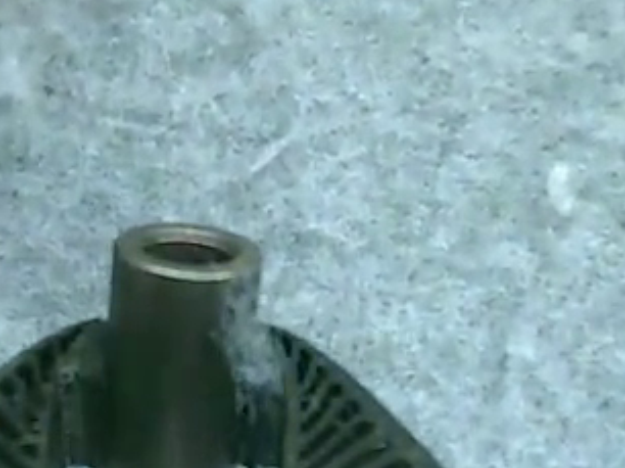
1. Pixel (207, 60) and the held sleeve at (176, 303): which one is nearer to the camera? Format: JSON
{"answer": "held sleeve at (176, 303)"}
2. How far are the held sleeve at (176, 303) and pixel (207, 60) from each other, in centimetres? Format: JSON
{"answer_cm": 8.6}
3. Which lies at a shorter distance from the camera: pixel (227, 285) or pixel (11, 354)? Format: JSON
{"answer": "pixel (227, 285)"}
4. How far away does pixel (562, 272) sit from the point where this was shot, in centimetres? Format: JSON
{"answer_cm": 17.7}
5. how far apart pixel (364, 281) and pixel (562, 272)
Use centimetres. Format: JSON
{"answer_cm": 3.7}
